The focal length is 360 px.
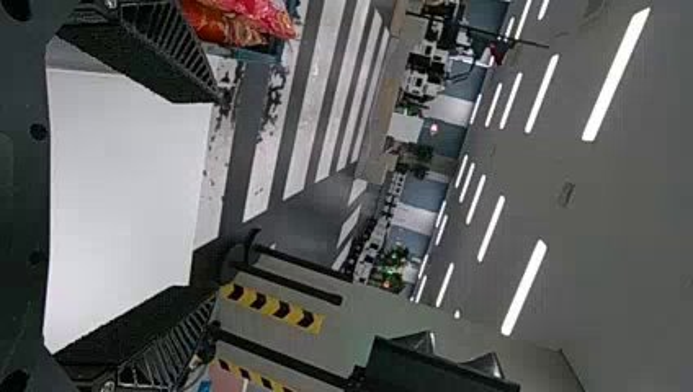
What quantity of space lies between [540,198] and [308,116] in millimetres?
3097

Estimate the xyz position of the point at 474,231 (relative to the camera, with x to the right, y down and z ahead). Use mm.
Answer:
(2734, 788, 7560)

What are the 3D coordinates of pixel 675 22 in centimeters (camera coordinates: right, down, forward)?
(257.8, -135.3, 276.6)

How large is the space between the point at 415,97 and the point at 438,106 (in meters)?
5.229

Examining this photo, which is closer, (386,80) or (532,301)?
(532,301)

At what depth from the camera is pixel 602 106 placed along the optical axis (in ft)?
11.426

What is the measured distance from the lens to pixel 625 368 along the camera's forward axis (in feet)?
7.152

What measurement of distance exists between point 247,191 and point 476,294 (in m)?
4.714

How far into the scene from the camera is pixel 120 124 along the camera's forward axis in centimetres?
45.9

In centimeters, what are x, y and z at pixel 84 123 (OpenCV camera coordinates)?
(-30.8, -8.3, 41.2)

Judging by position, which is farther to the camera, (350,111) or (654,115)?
(350,111)

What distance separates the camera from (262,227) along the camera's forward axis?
3090mm

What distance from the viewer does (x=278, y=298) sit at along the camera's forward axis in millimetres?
2690

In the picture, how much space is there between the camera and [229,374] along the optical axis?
2.909m

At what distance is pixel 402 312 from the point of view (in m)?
2.955

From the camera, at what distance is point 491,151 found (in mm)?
8459

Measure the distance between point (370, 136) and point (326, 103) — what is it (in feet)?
10.028

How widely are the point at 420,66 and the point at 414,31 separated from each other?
8.570 feet

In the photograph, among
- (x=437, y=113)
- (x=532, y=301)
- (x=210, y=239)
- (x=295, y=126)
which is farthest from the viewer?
(x=437, y=113)

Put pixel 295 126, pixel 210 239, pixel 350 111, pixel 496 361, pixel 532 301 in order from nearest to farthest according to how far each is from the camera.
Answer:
1. pixel 496 361
2. pixel 210 239
3. pixel 295 126
4. pixel 532 301
5. pixel 350 111

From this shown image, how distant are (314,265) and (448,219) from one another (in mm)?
9783

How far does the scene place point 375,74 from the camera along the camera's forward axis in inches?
225.75

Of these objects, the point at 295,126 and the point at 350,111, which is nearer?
the point at 295,126
